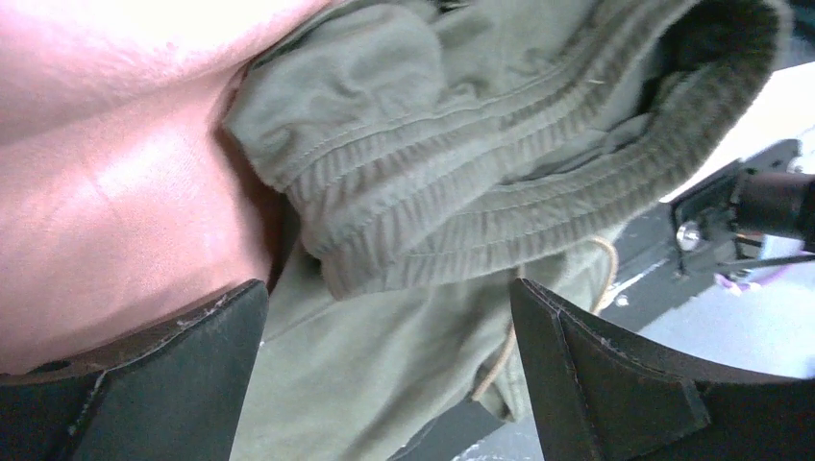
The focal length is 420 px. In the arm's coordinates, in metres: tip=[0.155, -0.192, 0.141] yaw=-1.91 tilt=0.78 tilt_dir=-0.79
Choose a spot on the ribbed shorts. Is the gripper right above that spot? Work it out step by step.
Ribbed shorts: at (461, 172)
Where the gripper would land: (367, 269)
Offset right in the image ≈ 0.054 m
Offset up in the image ≈ 0.039 m
Image right, in the arm's axes = (cos(yaw), sin(yaw)) = (cos(-1.91), sin(-1.91)) = (-0.333, -0.943)
Image up, in the arm's axes = (-sin(yaw), cos(yaw)) = (0.943, -0.333)
Move = offset right · image right + offset up · image up = 0.054 · (-0.333, -0.943) + 0.039 · (0.943, -0.333) = (0.019, -0.064) m
Goal = tip + move = (0.155, -0.192) + (0.019, -0.064) = (0.174, -0.256) m
Distance to move = √(0.019² + (-0.064)²) = 0.067 m
Lined up (within 0.02 m)? 0.067 ≥ 0.02, so no
